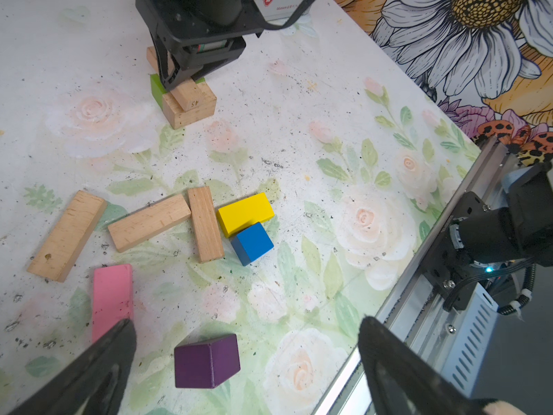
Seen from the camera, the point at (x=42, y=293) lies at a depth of 179mm.
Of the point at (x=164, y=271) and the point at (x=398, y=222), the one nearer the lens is the point at (x=164, y=271).
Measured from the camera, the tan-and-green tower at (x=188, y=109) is 260mm away.
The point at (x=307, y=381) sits 240mm from the camera.
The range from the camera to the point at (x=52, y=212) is 200mm.
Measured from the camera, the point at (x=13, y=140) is 205mm away.
